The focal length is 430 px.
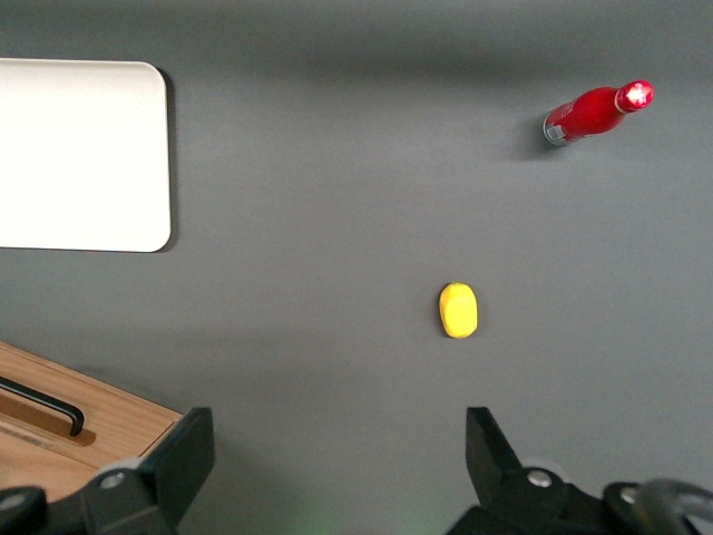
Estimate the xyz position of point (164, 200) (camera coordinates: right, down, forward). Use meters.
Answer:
(-0.288, -0.099, 0.624)

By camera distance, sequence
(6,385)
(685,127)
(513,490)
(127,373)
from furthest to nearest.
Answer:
(127,373), (685,127), (6,385), (513,490)

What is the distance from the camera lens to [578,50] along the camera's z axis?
580 millimetres

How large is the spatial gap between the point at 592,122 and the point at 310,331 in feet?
1.504

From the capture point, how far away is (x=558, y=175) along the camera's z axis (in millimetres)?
606

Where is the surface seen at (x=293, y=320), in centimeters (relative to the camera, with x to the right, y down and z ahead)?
(-10.2, 7.9, 64.7)

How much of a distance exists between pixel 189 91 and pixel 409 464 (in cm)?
64.7

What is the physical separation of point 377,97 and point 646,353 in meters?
0.550

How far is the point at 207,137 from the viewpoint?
0.610m

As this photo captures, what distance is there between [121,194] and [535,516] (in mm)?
683

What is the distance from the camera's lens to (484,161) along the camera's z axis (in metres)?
0.605

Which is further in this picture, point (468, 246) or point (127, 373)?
point (127, 373)

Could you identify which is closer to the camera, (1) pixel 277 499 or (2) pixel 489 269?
(2) pixel 489 269

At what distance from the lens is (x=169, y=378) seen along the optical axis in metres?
0.665

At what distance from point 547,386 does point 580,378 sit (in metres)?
0.052

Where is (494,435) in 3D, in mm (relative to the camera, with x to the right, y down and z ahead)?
(35, 45, 114)

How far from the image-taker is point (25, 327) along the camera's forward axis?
659mm

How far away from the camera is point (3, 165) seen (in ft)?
2.042

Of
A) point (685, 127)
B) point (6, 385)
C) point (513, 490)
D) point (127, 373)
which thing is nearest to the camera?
point (513, 490)

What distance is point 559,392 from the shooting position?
0.653m

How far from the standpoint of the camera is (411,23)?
0.580 metres

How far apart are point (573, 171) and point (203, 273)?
556 mm
